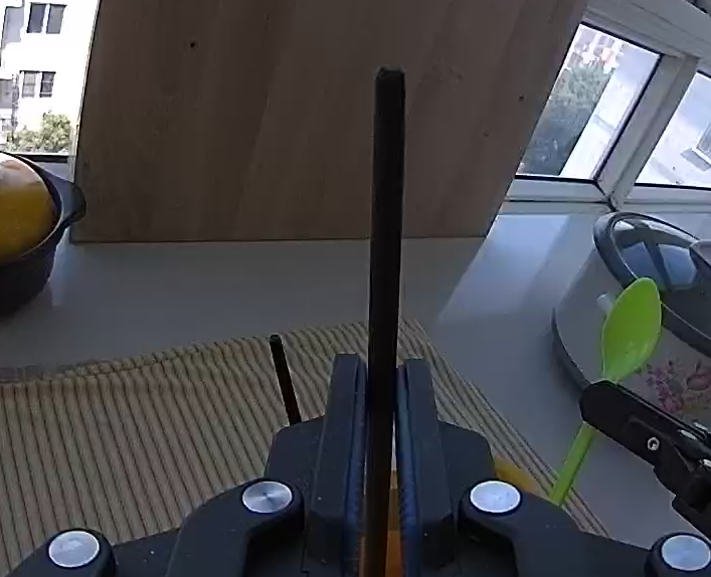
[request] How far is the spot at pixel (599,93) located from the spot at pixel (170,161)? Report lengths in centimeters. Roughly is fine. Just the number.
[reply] 76
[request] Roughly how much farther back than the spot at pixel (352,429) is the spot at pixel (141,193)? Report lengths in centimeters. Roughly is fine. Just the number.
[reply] 46
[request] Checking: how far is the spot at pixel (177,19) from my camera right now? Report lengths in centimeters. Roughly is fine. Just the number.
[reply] 47
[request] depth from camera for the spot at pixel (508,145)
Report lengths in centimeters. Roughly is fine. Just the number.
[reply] 77
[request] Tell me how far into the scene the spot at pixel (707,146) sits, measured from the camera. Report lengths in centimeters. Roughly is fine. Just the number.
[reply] 133
